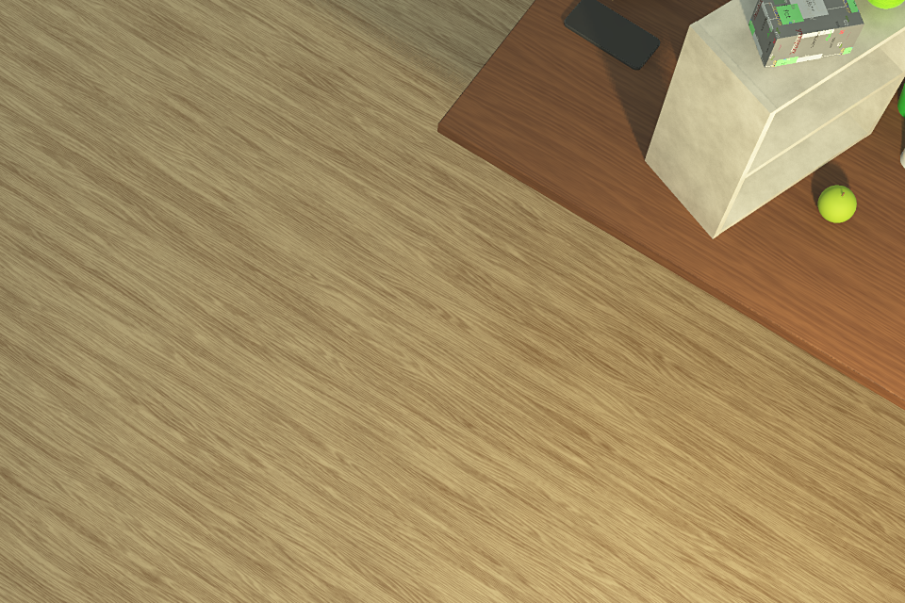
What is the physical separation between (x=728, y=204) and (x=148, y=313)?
1.340 metres

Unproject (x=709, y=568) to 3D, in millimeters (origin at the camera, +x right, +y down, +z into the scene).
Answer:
(505, 525, 2928)

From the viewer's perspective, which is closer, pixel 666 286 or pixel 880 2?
pixel 880 2

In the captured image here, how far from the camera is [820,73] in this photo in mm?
2075

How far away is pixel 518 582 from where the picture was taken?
289.7 cm

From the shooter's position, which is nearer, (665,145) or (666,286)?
(665,145)

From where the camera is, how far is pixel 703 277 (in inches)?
92.96

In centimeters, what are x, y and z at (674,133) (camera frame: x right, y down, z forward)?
(34.4, -26.0, 230.7)

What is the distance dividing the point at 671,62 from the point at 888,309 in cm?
55.2

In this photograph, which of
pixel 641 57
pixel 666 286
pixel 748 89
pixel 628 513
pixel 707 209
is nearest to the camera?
pixel 748 89

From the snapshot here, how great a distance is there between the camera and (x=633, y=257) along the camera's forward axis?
320.2 centimetres

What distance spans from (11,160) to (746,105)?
5.840 ft

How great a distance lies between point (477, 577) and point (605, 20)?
1.097 metres

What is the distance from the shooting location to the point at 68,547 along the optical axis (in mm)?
2883

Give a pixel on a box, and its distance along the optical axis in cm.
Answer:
(804,29), 201.8 cm

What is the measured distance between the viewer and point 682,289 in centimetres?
317.7

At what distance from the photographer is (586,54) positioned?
252.5cm

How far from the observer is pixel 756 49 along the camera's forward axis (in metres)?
2.087
